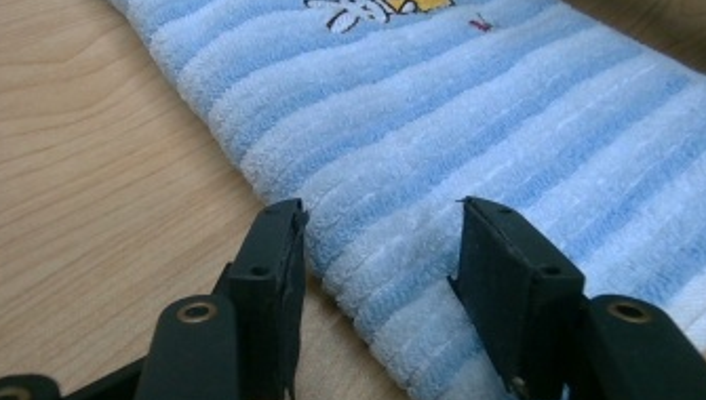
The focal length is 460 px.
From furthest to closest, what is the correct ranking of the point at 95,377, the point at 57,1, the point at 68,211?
the point at 57,1
the point at 68,211
the point at 95,377

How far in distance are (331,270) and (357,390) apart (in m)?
0.030

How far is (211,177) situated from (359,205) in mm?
53

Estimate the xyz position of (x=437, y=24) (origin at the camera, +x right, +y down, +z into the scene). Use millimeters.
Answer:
(29, -61, 162)

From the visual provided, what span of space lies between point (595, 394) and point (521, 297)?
0.016 metres

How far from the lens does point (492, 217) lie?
8.6cm

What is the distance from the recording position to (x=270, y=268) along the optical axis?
71 millimetres

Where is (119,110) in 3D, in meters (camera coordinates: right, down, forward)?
(-0.073, -0.028, 0.140)

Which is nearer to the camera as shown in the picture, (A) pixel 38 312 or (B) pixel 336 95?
(A) pixel 38 312

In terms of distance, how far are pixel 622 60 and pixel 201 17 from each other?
13.9 centimetres

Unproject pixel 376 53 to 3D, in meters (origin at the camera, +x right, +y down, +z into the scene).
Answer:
(0.007, -0.046, 0.146)

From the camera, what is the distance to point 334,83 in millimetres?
135

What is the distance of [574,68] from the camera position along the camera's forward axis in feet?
0.506

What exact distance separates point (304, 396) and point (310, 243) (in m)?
0.035

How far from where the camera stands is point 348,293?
0.093m

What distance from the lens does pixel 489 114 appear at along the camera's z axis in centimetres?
13.5

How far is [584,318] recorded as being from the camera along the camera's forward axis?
69mm

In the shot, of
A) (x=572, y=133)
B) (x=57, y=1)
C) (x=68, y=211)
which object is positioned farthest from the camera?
(x=57, y=1)

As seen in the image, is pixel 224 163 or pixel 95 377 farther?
pixel 224 163

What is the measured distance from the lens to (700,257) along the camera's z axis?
123 mm

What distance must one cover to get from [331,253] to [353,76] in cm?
6.5

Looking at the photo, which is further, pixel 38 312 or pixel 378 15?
pixel 378 15

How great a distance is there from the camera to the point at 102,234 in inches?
4.56
